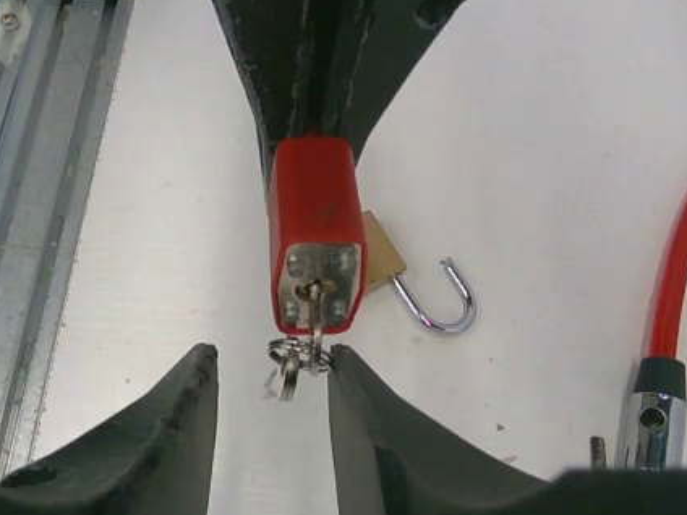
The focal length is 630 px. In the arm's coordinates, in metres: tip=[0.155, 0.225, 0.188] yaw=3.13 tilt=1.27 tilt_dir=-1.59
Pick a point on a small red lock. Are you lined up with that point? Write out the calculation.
Small red lock: at (318, 243)
Going straight down, the gripper lands at: (273, 359)
Gap right in the picture ~ 0.008 m
Gap up in the picture ~ 0.012 m
Picture right, in the arm's axes = (cos(yaw), sin(yaw)) = (cos(3.13), sin(3.13)) = (-1.000, 0.012)
Picture up, in the arm's axes = (-sin(yaw), cos(yaw)) = (-0.012, -1.000)
Move = gap right * picture right + gap up * picture up = 0.008 * (-1.000, 0.012) + 0.012 * (-0.012, -1.000) = (-0.008, -0.012) m
Target = tip + move = (0.155, 0.225) + (-0.008, -0.012) = (0.147, 0.213) m
Length of the move = sqrt((-0.008)**2 + (-0.012)**2) = 0.014 m
Lined up (within 0.02 m)? 0.014 < 0.02, so yes
